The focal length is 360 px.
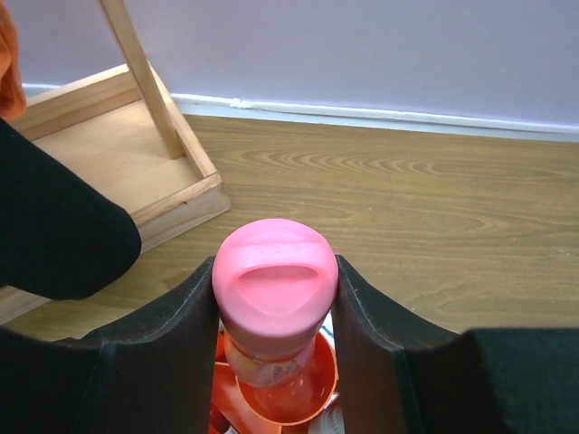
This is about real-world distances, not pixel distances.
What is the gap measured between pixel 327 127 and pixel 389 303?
406mm

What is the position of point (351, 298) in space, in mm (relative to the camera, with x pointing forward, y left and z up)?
(98, -16, -22)

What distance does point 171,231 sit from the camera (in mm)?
376

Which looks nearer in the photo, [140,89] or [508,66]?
[140,89]

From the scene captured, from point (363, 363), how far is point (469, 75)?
1.529 feet

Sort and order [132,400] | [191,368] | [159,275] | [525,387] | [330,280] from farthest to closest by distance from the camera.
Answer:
[159,275], [330,280], [191,368], [132,400], [525,387]

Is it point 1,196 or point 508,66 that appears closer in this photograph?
point 1,196

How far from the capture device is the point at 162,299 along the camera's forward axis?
10.0 centimetres

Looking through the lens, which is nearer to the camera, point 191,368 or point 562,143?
point 191,368

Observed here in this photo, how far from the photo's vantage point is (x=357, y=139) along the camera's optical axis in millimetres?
462

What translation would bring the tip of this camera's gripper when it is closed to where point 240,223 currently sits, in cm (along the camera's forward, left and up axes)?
(25.1, 5.2, 1.4)

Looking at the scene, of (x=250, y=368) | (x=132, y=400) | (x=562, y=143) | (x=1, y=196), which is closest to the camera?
(x=132, y=400)

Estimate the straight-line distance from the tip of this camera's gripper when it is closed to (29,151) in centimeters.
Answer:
15.5

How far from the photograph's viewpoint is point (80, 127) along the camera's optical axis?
1.521ft

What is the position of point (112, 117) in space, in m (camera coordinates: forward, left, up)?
(0.472, 0.240, 0.136)

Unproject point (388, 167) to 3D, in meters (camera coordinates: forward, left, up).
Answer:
(0.440, -0.120, 0.063)

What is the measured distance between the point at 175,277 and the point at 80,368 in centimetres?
33.6

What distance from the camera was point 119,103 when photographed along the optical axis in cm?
47.6

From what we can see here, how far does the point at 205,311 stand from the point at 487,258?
14.23 inches

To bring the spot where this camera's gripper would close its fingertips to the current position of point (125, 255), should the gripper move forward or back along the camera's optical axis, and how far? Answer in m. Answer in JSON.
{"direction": "forward", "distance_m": 0.122}

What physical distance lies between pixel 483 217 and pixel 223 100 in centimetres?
37.4

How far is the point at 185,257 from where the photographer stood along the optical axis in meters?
0.379

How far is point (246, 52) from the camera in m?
0.442

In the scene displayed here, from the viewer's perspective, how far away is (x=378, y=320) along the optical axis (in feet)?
0.268

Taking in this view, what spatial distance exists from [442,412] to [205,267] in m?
0.101

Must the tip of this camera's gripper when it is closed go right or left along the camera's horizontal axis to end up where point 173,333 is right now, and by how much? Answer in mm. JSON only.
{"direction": "left", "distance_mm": 21}

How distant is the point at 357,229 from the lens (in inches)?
15.65
